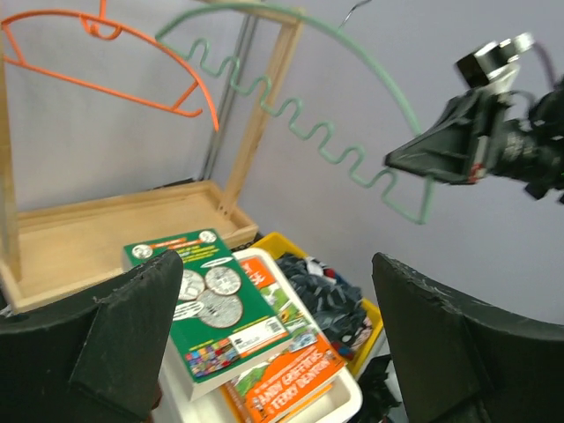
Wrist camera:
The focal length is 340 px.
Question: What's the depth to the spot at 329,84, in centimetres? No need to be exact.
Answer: roughly 84 cm

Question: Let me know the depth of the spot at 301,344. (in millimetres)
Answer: roughly 420 mm

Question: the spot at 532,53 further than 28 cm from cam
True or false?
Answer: true

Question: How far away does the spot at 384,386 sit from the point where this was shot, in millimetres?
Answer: roughly 587 mm

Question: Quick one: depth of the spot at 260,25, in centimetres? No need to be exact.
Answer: roughly 91 cm

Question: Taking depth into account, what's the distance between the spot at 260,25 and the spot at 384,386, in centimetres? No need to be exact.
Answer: roughly 90 cm

